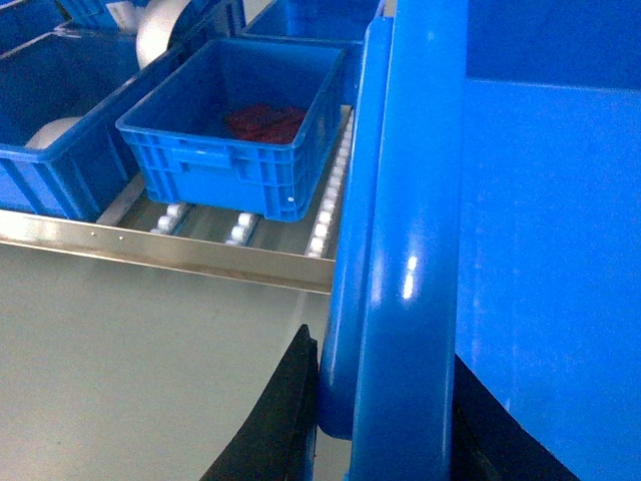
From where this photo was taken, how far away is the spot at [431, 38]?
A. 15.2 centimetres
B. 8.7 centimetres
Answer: B
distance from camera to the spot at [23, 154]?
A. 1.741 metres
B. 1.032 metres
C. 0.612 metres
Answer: C
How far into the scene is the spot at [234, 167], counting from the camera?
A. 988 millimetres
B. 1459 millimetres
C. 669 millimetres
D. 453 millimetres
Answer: C
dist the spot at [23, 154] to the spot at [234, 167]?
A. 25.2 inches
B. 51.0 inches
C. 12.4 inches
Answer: C
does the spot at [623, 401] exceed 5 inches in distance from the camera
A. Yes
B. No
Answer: A
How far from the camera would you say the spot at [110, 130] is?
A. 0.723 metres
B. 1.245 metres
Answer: A
